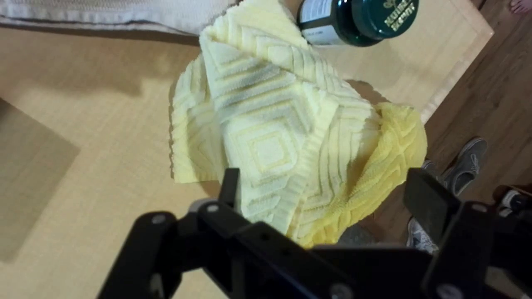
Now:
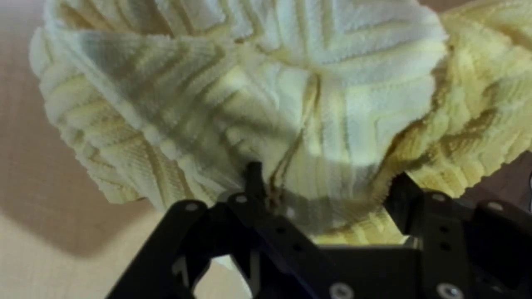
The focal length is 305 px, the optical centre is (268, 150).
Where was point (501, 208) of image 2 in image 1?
on the gripper
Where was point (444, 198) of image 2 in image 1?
on the gripper
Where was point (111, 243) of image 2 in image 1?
hidden
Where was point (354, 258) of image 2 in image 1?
on the gripper
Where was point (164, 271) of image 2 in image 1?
on the gripper
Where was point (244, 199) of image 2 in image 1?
on the gripper
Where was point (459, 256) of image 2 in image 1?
on the gripper
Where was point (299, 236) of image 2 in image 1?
on the gripper
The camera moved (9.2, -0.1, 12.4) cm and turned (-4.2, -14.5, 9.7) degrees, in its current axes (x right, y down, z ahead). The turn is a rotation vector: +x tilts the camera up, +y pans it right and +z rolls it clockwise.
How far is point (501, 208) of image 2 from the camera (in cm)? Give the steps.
Match in image 1: it moves with the camera, so can't triangulate
Depth by eye ~ 11.4 cm
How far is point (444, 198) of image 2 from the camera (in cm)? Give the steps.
Match in image 1: it moves with the camera, so can't triangulate
Depth by eye ~ 12.2 cm
